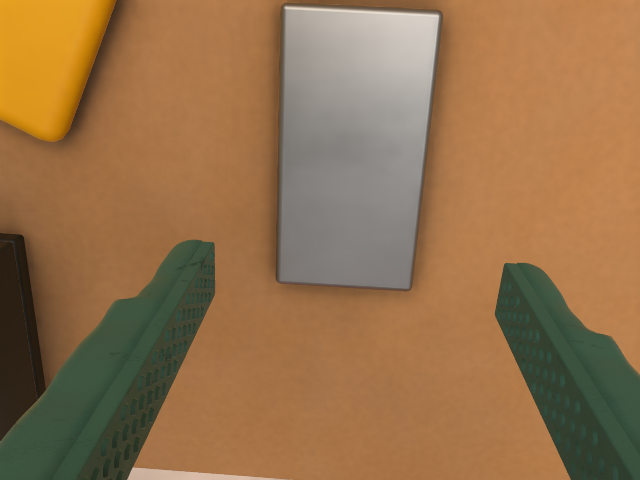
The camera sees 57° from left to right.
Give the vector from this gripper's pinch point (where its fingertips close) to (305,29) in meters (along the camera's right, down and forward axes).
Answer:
(-0.016, -0.099, 0.078)

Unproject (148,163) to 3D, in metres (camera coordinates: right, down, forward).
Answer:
(-0.083, -0.037, 0.284)

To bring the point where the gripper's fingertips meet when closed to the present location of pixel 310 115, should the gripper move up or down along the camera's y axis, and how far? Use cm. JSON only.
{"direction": "up", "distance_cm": 6.6}

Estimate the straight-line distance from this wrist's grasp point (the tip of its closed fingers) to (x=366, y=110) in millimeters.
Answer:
112

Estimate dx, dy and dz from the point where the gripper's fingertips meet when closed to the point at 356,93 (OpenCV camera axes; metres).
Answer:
(0.005, -0.074, 0.086)

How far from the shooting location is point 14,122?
26.3 centimetres

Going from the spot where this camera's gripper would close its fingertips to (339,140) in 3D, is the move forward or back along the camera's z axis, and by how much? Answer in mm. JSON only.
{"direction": "forward", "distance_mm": 94}

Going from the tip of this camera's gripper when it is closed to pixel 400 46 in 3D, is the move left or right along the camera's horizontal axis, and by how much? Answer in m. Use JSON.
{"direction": "right", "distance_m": 0.023}

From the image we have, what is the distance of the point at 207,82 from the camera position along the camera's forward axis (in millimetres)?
269

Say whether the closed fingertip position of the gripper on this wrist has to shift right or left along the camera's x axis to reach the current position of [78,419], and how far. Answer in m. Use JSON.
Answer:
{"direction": "left", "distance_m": 0.048}

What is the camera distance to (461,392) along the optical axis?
32.4 centimetres

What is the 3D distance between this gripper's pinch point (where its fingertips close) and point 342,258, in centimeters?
11.5

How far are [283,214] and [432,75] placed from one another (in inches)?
3.58

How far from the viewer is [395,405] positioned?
1.081 ft

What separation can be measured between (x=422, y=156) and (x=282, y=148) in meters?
0.06

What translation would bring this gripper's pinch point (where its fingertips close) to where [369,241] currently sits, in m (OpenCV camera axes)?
(0.013, -0.010, 0.111)

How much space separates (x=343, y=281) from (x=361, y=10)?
12.4 centimetres

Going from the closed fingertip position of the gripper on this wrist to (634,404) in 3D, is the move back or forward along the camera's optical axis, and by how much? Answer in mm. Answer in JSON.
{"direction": "back", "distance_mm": 64}

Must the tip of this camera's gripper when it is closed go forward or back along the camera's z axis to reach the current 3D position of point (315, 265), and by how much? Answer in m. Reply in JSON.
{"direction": "forward", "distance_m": 0.117}

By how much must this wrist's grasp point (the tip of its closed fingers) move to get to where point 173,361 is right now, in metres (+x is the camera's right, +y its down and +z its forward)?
(-0.043, 0.016, -0.038)
